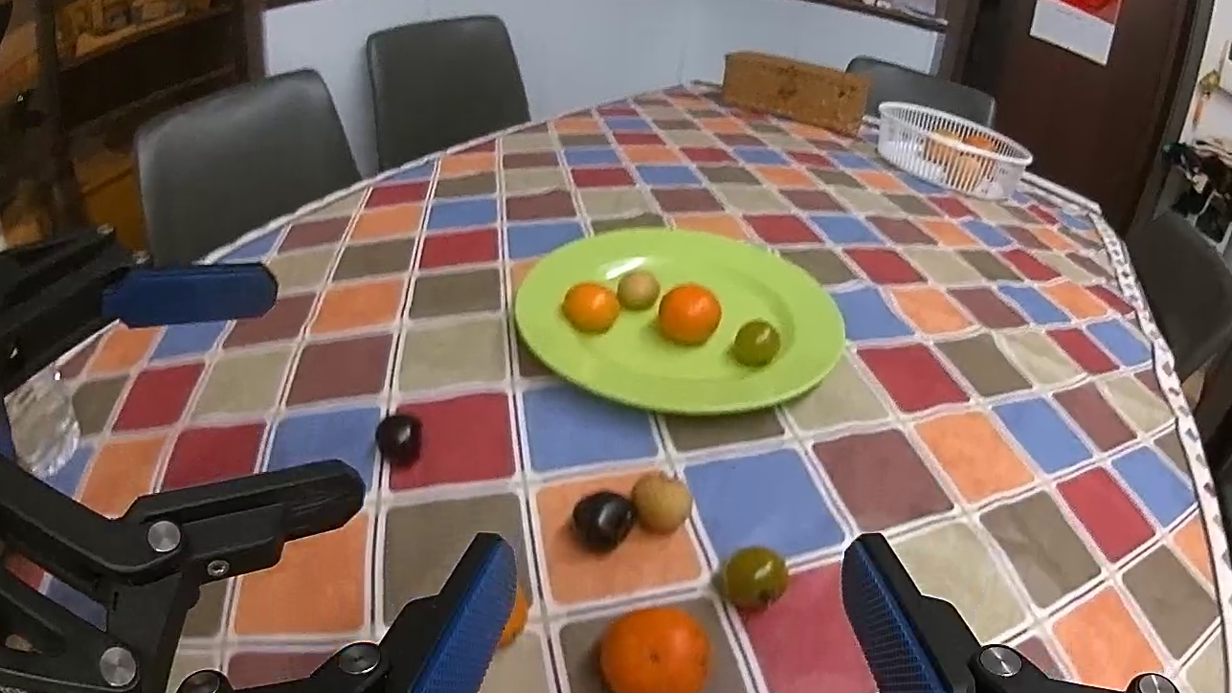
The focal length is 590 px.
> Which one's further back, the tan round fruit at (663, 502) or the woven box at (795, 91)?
the woven box
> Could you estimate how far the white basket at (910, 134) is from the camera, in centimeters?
76.0 cm
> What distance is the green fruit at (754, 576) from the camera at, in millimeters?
233 mm
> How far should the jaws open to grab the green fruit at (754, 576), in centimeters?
3.0 cm
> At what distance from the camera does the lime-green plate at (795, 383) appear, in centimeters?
34.0 cm
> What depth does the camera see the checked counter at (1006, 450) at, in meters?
0.342 m
